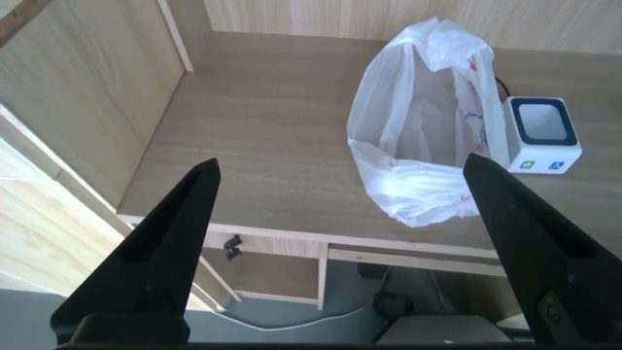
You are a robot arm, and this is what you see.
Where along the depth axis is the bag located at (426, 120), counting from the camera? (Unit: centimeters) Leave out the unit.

55.6

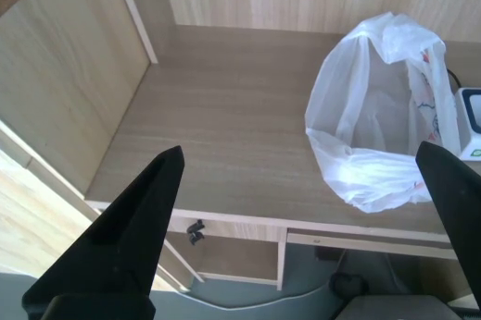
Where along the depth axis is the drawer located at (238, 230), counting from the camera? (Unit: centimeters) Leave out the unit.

54.4

